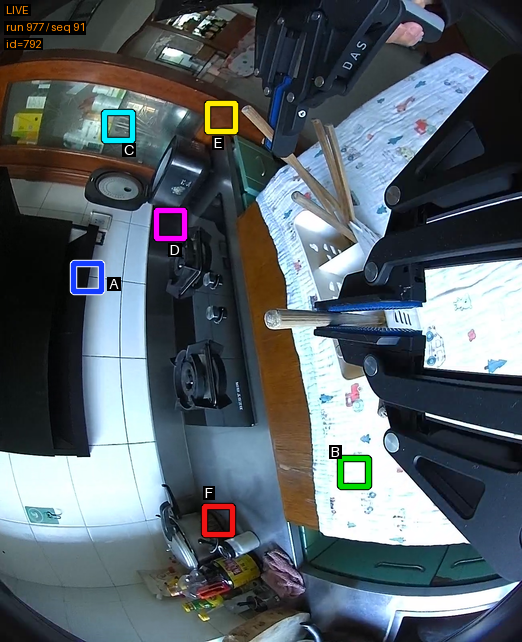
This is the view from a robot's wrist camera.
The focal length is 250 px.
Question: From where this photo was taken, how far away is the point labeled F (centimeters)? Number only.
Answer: 63.7

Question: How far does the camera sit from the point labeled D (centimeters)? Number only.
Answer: 113.8

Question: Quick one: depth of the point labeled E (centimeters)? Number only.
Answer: 78.8

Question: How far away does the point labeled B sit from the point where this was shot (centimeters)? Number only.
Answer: 32.4

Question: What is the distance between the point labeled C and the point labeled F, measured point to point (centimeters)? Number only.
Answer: 164.8

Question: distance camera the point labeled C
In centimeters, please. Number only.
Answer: 72.7

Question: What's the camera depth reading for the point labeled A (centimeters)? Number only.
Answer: 77.1

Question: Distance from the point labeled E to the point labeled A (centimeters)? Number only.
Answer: 85.8

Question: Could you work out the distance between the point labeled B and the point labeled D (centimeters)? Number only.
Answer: 124.6

